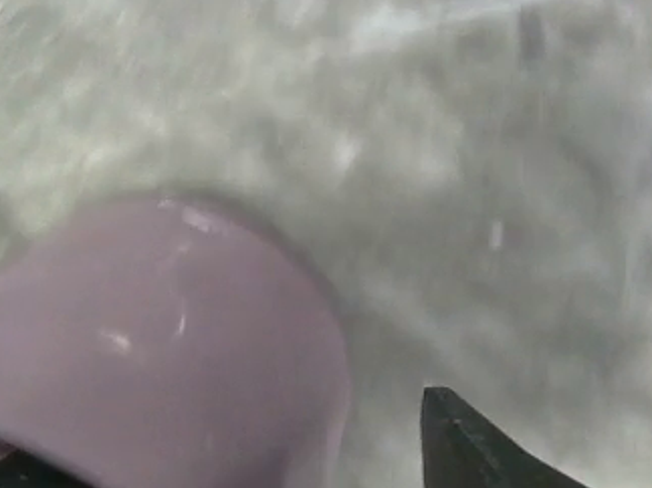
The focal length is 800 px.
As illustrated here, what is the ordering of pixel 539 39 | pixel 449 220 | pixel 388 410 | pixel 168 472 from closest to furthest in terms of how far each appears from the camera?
pixel 168 472 → pixel 539 39 → pixel 449 220 → pixel 388 410

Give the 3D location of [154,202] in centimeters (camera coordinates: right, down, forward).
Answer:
(-3.7, -0.9, 17.3)

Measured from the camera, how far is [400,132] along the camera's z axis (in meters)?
0.156

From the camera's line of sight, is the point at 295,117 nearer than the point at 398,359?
Yes

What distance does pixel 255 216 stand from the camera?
0.172m

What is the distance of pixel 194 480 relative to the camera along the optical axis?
116 millimetres

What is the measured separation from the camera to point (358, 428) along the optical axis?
19.4 centimetres

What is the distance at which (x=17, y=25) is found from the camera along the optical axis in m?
0.164

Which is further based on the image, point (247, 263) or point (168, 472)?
point (247, 263)

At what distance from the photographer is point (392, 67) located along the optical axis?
150 millimetres

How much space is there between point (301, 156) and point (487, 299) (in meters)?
0.049

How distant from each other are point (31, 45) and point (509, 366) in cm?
12.2

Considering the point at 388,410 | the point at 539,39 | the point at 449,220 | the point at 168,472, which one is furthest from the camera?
the point at 388,410

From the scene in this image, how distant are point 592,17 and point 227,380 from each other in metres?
0.088

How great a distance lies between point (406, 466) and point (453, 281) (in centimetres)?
5.6

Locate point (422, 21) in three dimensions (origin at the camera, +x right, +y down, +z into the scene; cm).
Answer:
(1.7, -4.0, 14.5)

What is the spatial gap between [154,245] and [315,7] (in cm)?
5.4

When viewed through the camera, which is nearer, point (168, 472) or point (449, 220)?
point (168, 472)

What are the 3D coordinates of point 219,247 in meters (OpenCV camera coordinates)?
(-0.022, 0.001, 0.161)

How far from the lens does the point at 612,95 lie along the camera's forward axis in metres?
0.144

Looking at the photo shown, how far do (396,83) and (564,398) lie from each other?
8.0cm

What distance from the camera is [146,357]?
0.414ft

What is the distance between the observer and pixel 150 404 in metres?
0.119
